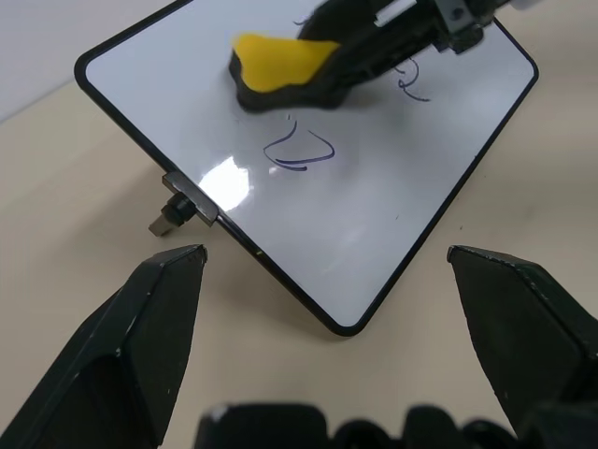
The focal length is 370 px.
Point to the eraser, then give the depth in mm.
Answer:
(281, 65), 183 mm

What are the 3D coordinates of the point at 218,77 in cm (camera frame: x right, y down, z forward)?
(-4.4, -8.2, 20.2)

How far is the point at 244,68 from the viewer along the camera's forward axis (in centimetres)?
17.5

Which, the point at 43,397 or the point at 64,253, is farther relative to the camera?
the point at 64,253

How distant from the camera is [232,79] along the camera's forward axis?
20.5 centimetres

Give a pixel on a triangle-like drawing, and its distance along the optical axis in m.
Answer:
(299, 154), 0.209 m

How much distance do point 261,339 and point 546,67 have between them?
317 mm

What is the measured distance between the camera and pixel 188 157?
0.612 feet

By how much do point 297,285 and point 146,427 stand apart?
0.129 meters

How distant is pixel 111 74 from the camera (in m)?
0.182

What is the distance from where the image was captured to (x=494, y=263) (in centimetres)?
8.4

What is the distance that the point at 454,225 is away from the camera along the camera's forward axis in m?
0.229

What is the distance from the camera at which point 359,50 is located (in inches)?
6.97

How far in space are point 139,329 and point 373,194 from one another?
0.175 meters

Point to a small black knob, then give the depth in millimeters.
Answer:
[173,213], 174 millimeters

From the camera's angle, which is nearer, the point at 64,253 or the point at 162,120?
the point at 162,120

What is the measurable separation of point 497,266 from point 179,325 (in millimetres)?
73

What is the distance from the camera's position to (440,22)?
16.9cm

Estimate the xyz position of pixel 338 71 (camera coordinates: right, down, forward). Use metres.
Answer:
(0.020, -0.077, 0.183)

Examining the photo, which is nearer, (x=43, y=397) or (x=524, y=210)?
(x=43, y=397)
